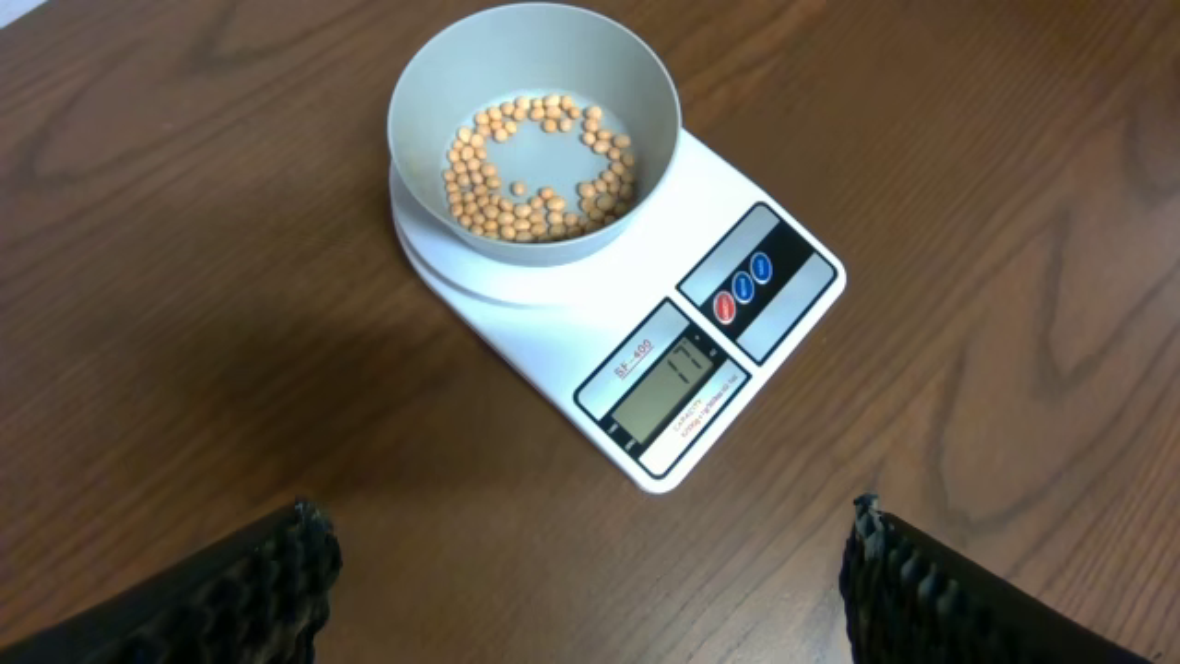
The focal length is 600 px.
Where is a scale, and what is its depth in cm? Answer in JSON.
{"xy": [649, 332], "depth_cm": 28.3}
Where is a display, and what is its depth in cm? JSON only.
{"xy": [677, 375], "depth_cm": 27.9}
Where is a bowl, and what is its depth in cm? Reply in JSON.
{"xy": [530, 48], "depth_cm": 27.8}
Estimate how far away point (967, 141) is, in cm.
34.8
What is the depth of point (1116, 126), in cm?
35.4
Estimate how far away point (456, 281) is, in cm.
26.8
